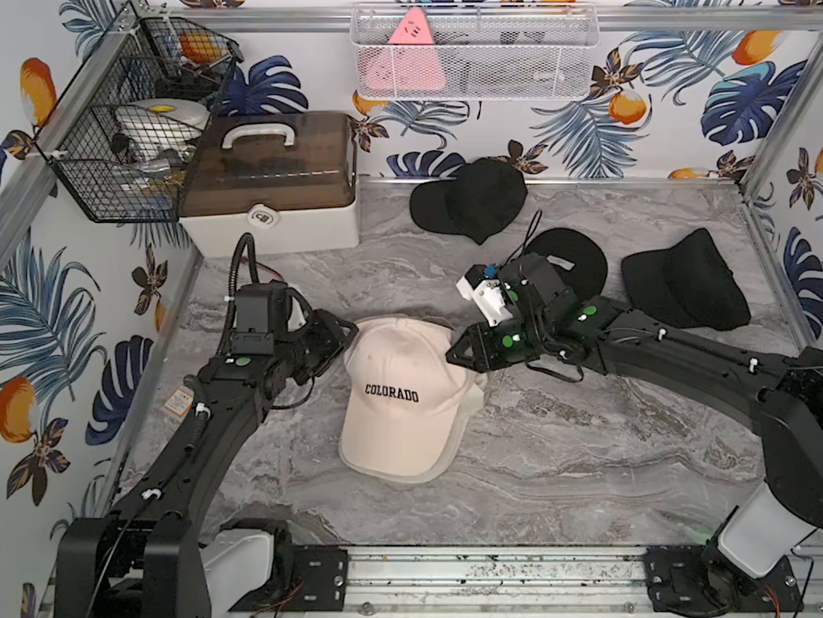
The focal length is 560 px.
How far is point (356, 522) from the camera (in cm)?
81.0
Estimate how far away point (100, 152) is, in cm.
80.8
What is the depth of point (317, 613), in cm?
73.5
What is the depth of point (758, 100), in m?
1.102
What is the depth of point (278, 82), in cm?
108.3
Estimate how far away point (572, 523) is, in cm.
81.2
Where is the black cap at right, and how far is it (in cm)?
(690, 282), 103.0 cm
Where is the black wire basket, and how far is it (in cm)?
(127, 145), 85.3 cm
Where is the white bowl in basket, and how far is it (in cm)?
(169, 131), 81.8 cm
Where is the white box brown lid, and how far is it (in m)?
(258, 179), 1.126 m
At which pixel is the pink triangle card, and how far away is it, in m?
(409, 62), 0.905 m
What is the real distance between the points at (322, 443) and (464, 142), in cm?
65.5
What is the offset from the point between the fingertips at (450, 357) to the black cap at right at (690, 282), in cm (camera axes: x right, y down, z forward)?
44.0, -9.8, 20.1
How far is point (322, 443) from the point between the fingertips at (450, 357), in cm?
25.6
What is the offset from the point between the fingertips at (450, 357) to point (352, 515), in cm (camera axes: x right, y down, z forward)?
-14.2, 22.8, -1.1
